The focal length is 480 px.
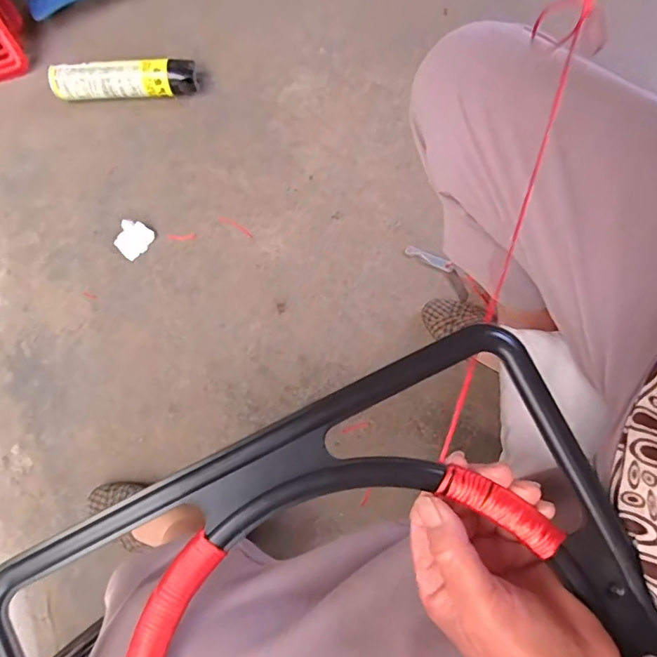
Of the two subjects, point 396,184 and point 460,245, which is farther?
point 396,184

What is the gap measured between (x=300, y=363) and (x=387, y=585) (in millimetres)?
543

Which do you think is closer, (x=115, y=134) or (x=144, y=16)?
(x=115, y=134)

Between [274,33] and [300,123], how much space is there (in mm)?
208

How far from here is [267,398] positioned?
0.81 metres

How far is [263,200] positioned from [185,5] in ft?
1.60

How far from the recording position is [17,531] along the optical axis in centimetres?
78.5

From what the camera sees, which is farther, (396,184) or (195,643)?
(396,184)

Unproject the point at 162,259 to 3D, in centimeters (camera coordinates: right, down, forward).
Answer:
(-30.0, -12.5, 87.4)

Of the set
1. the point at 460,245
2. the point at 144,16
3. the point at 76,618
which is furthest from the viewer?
the point at 144,16

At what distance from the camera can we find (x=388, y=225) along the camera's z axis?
0.87 m

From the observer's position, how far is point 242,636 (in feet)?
0.87

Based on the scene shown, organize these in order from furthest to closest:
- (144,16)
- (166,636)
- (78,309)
(144,16), (78,309), (166,636)

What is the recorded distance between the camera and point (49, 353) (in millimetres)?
838

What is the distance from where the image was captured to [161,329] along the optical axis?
841mm

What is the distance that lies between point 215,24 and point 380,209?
555 mm

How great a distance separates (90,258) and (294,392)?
441mm

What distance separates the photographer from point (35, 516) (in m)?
0.79

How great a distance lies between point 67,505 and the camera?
0.79m

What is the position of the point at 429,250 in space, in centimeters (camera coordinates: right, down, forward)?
(17.8, -13.8, 85.5)

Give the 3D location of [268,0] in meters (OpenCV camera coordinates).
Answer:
(-0.122, -0.668, 0.984)

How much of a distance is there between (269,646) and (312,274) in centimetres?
64.4

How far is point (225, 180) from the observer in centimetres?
91.4
